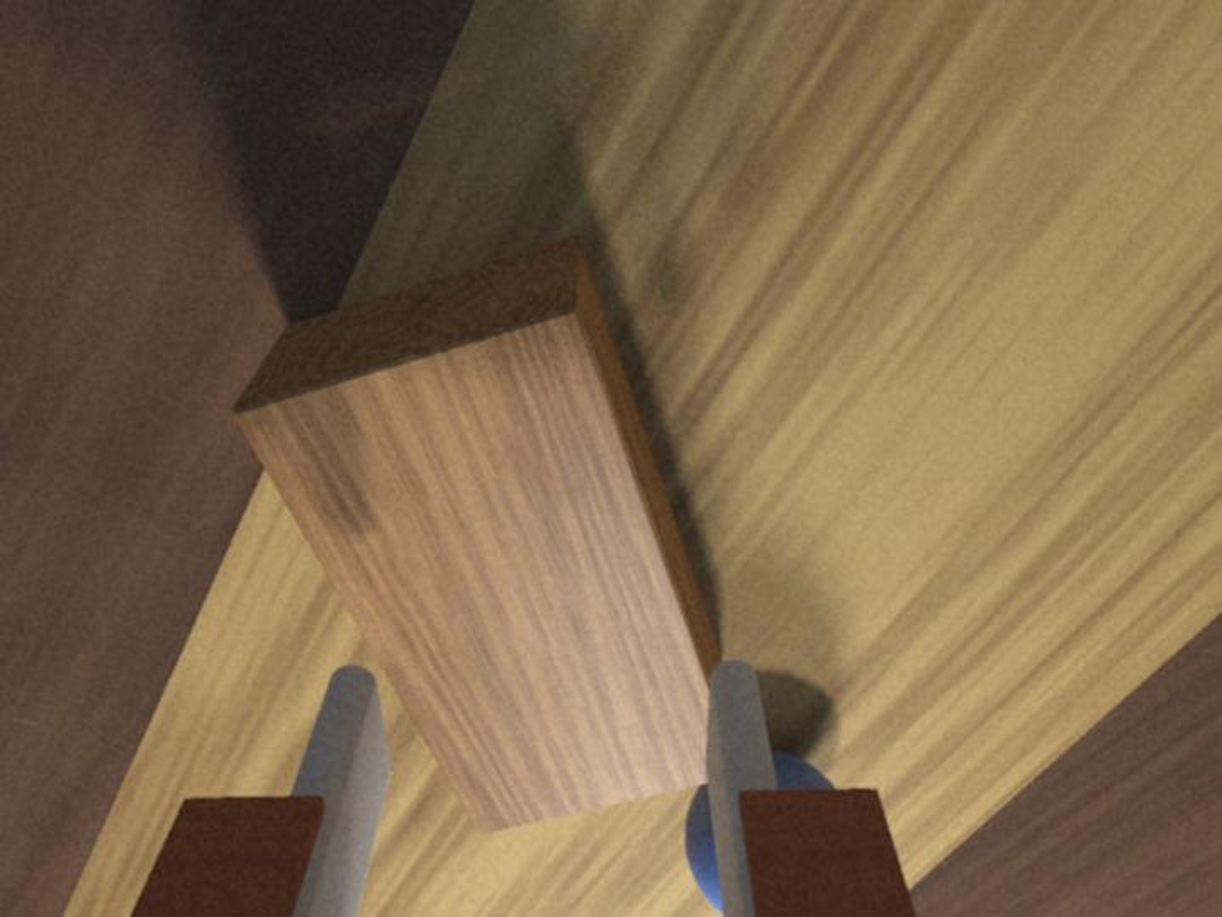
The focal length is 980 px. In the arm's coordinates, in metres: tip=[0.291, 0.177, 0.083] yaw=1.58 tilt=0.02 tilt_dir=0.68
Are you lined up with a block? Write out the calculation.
Block: pixel (498, 532)
Spot straight below the gripper: (552, 587)
Offset right in the picture: about -0.009 m
Offset up in the picture: about 0.012 m
Picture right, in the arm's axes = (cos(yaw), sin(yaw)) = (cos(1.58), sin(1.58)) = (-0.009, 1.000)
Picture up, in the arm's axes = (-sin(yaw), cos(yaw)) = (-1.000, -0.009)
Move = offset right * picture right + offset up * picture up = -0.009 * (-0.009, 1.000) + 0.012 * (-1.000, -0.009) = (-0.012, -0.009) m
Target = tip + move = (0.291, 0.177) + (-0.012, -0.009) = (0.279, 0.168) m
Distance to move = sqrt((-0.012)^2 + (-0.009)^2) = 0.015 m
Lined up (within 0.02 m)? 0.015 < 0.02, so yes
